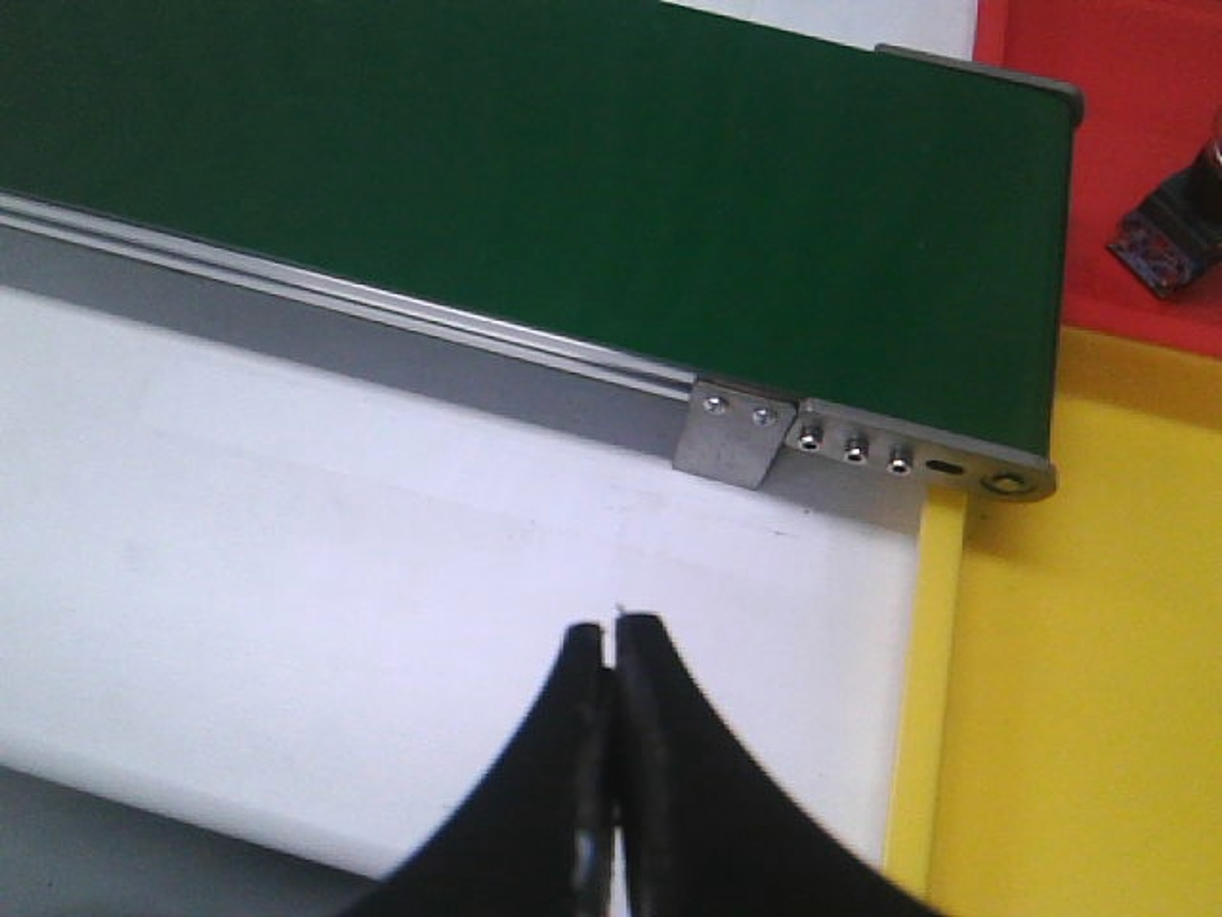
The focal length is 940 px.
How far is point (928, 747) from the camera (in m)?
0.292
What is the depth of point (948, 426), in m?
0.290
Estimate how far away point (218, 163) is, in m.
0.319
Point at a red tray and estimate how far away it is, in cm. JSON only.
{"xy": [1142, 58], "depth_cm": 45.2}
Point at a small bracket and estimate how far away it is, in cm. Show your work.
Position in the image: (736, 428)
Edges: (685, 422), (779, 448)
Span in the image = √((779 - 685)² + (448 - 422)²) = 98 px
Real span ≈ 3.3 cm
Depth = focal length · real span / span in the image = 940 · 3.3 / 98 = 31.7 cm
